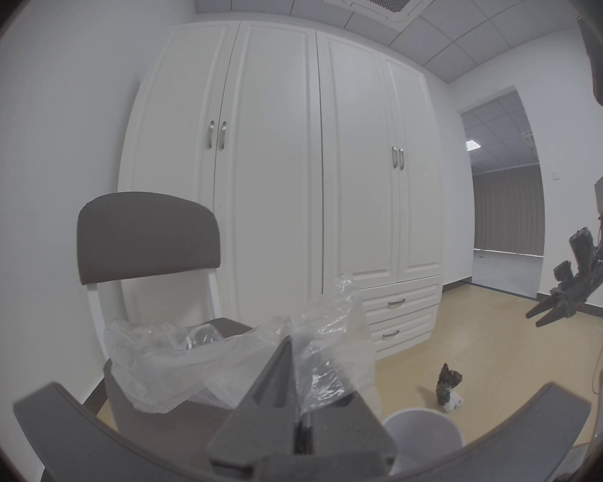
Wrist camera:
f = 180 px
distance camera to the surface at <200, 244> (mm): 476
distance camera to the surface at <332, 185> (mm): 690
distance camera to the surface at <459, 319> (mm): 1104
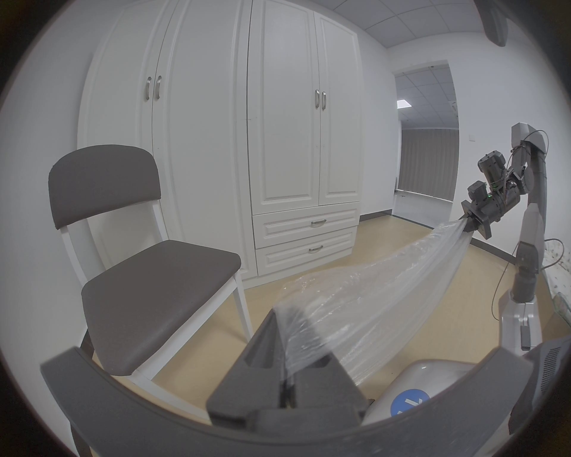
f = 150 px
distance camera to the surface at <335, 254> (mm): 1115
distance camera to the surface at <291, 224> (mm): 847
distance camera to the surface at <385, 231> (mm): 1689
